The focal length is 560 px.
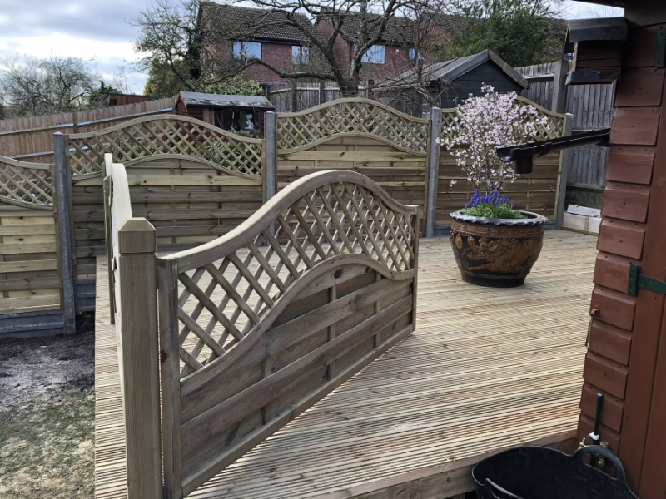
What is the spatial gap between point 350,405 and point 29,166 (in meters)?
4.02

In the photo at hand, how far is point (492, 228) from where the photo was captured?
4363mm

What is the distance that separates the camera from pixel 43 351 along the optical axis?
199 inches

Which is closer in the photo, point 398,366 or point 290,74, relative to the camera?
point 398,366

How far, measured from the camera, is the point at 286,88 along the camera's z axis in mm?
13047

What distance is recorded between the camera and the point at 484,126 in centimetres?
511

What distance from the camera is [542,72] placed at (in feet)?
29.5

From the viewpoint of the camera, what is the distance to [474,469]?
2.01 meters

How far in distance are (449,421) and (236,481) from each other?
93cm

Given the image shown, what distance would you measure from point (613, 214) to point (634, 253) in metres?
0.16

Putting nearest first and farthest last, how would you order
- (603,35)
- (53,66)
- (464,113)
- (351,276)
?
(603,35)
(351,276)
(464,113)
(53,66)

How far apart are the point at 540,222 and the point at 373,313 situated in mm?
2176

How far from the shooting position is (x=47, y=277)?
17.3ft

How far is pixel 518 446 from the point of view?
2127 millimetres

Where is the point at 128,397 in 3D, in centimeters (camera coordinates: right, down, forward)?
(-54, 39, 148)

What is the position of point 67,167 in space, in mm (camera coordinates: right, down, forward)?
(-2456, -760, 5160)

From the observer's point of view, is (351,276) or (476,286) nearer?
(351,276)

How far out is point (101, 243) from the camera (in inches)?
213

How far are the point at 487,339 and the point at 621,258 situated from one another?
4.76 ft

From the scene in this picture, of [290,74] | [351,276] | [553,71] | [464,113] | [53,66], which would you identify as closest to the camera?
[351,276]

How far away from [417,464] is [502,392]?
810mm

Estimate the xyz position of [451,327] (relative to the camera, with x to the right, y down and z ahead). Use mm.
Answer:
(766, 502, 3596)
